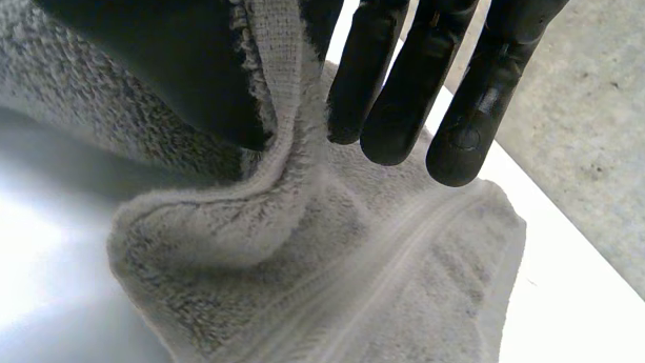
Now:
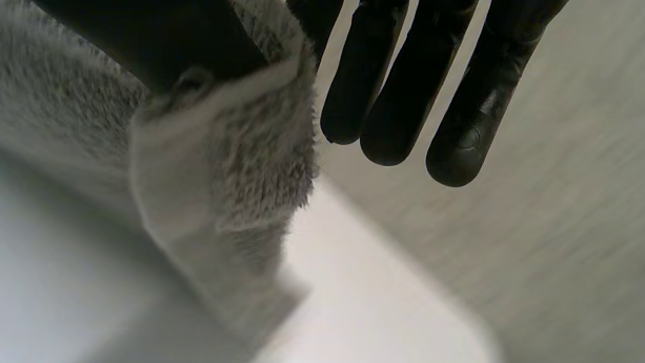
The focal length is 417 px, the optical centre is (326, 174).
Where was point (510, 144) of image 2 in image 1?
out of view
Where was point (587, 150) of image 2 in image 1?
out of view
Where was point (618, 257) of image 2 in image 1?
out of view
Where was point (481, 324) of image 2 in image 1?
out of view
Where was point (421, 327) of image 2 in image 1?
out of view
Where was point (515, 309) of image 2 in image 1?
out of view
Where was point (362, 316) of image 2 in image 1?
out of view
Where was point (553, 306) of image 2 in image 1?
out of view
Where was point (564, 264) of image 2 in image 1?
out of view
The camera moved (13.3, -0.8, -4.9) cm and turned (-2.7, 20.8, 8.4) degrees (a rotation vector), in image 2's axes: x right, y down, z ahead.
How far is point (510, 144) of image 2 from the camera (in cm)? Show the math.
Same point in image 1: out of view, so can't triangulate
Depth by eye: about 64.8 cm
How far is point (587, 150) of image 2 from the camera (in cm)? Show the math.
Same point in image 1: out of view, so can't triangulate
Depth by eye: about 61.8 cm
